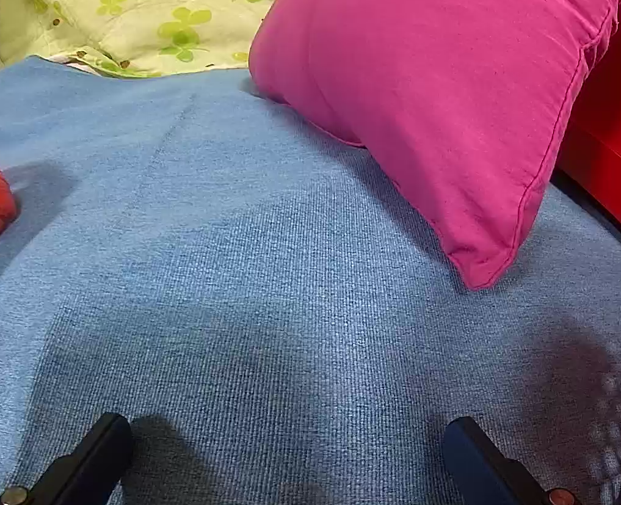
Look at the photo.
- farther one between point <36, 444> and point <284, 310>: Point <284, 310>.
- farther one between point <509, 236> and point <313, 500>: Point <509, 236>.
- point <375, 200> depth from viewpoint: 191 mm.
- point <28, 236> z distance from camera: 174 mm.
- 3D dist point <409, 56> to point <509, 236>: 88 mm.
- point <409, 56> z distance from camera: 148 mm.
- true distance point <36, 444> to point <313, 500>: 91 mm.
